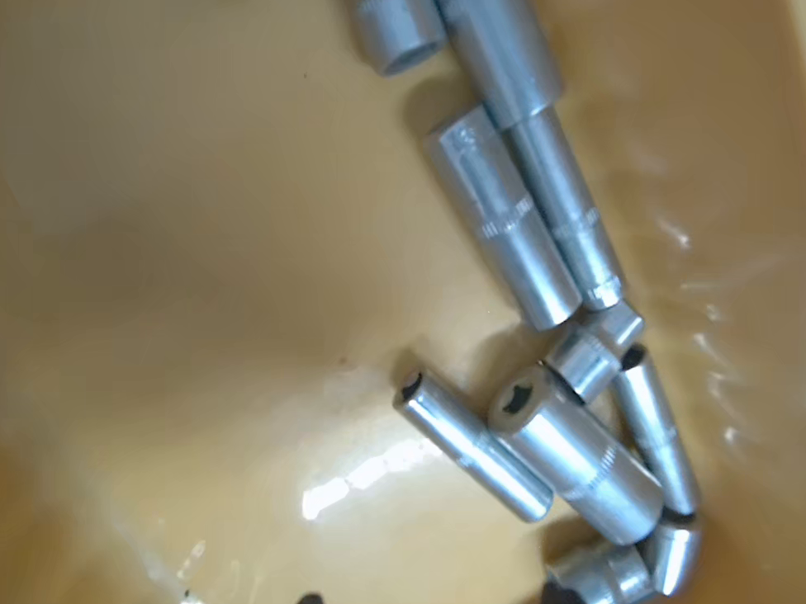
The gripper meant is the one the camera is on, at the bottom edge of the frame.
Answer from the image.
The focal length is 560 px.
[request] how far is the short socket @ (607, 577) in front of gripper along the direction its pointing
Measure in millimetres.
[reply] 41
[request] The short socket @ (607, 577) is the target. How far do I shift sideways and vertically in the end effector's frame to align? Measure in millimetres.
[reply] 44 right, 49 down
